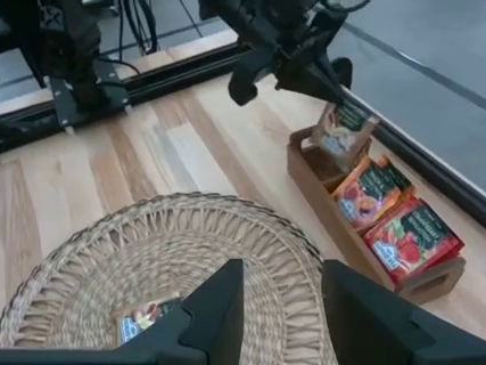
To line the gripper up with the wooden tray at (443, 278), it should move 0.18m right and 0.13m down.
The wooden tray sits 0.35m from the camera.
